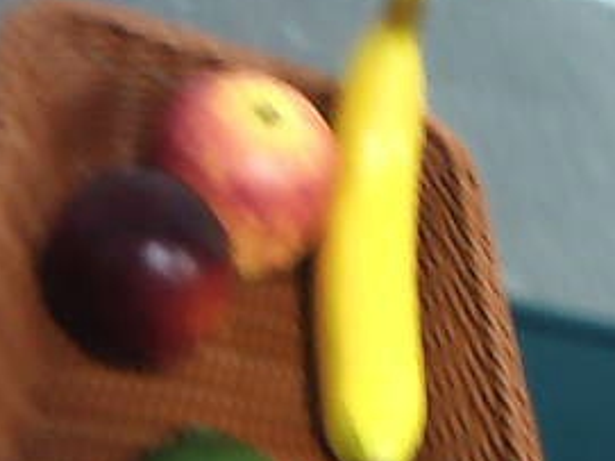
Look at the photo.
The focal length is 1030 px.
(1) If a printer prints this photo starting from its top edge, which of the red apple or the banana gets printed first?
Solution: the red apple
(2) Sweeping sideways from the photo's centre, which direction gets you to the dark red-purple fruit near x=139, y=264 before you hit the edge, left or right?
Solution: left
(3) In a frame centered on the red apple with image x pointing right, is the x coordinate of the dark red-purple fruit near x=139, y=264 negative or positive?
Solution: negative
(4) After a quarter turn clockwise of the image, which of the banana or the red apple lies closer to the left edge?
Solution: the banana
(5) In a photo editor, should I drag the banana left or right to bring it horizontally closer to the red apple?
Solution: left
